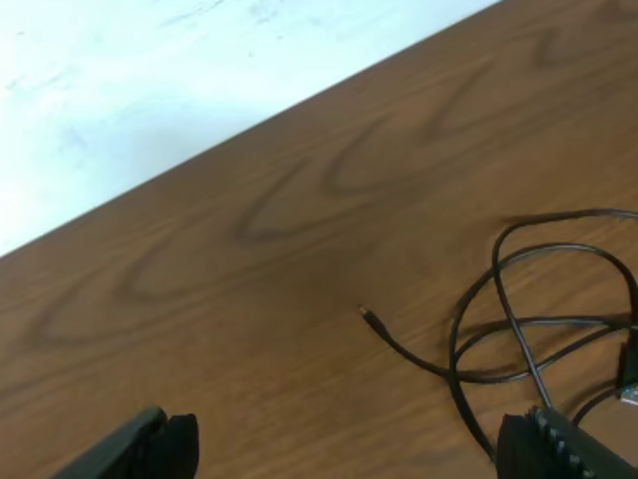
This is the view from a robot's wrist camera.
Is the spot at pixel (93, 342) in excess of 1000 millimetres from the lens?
No.

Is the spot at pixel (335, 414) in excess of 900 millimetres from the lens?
No.

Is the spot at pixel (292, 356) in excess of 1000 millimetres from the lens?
No.

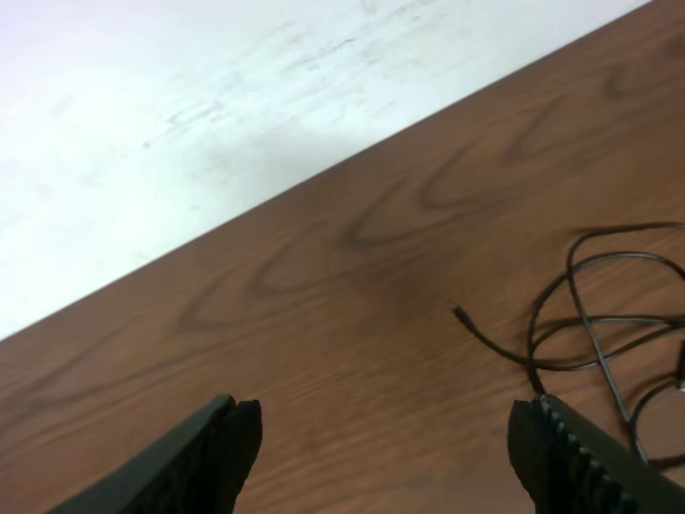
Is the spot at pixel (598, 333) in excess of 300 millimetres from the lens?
Yes.

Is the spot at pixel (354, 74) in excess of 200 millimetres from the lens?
Yes.

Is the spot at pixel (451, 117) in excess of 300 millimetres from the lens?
Yes.

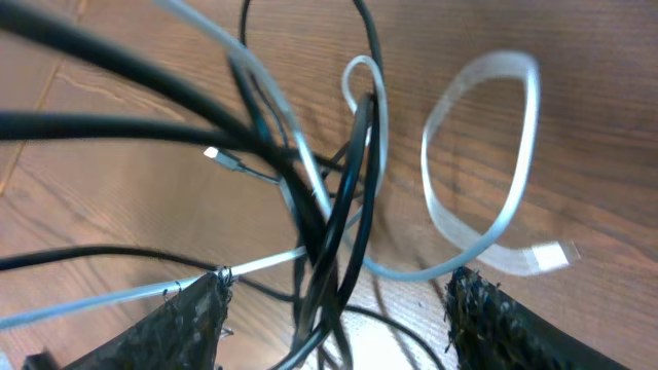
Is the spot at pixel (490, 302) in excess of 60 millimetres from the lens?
Yes.

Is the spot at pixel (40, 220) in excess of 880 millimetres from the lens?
No.

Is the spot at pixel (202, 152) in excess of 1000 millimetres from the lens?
No.

